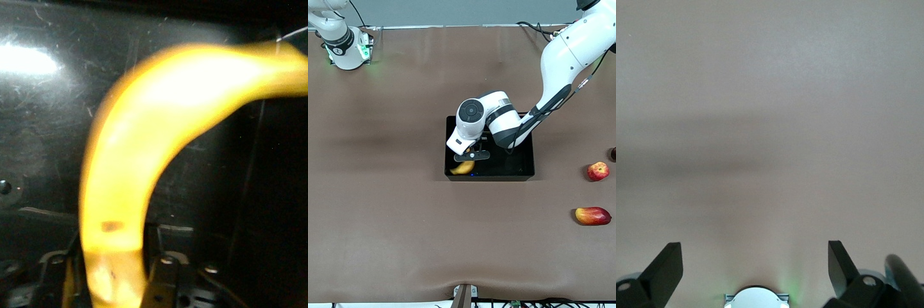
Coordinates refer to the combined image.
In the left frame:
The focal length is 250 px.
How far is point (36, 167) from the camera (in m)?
0.15
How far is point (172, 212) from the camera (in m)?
0.15
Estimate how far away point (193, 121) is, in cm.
10.8
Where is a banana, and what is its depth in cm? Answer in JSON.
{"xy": [145, 161], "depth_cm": 10.9}
